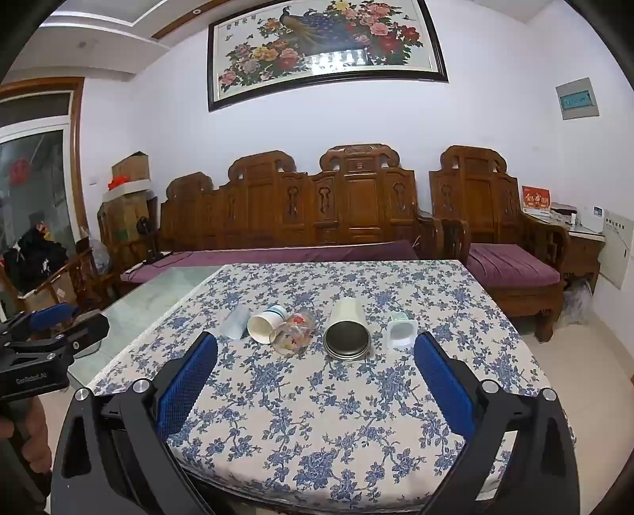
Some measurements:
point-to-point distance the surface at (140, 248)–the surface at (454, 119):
8.6 feet.
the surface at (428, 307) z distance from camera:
1.9 feet.
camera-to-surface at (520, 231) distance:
4.0 feet.
